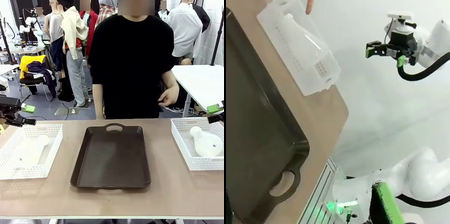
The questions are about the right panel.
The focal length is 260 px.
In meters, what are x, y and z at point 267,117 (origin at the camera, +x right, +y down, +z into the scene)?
(-0.148, 0.011, 0.539)

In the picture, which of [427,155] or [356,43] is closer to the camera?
[427,155]

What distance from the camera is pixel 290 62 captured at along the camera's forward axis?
0.692 metres

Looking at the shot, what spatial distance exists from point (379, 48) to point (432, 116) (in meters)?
0.926

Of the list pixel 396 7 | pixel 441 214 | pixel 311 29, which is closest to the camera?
pixel 311 29

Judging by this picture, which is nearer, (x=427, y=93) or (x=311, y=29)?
(x=311, y=29)

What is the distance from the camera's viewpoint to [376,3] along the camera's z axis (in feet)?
4.376

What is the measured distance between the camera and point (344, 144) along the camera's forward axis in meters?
1.742

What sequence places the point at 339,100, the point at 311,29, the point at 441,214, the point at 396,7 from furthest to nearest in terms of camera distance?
1. the point at 441,214
2. the point at 396,7
3. the point at 339,100
4. the point at 311,29

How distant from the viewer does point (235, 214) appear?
1.176 feet

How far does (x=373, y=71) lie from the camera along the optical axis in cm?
149.7

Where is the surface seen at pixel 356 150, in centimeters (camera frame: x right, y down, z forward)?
(12.6, 25.6, 173.8)

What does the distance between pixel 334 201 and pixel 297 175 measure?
45.8 cm

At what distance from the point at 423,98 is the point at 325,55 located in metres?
0.844

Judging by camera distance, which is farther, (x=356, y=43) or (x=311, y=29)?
(x=356, y=43)

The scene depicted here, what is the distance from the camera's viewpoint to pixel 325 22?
1434mm

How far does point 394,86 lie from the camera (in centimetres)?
150.4

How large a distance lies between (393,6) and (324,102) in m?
0.801

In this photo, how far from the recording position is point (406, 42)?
724mm

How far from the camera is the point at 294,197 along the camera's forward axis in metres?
0.519

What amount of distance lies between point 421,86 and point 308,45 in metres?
0.970

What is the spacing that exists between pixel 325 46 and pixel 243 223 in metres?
0.630

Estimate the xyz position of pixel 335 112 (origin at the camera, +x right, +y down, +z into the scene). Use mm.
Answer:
(-8, 1, 894)
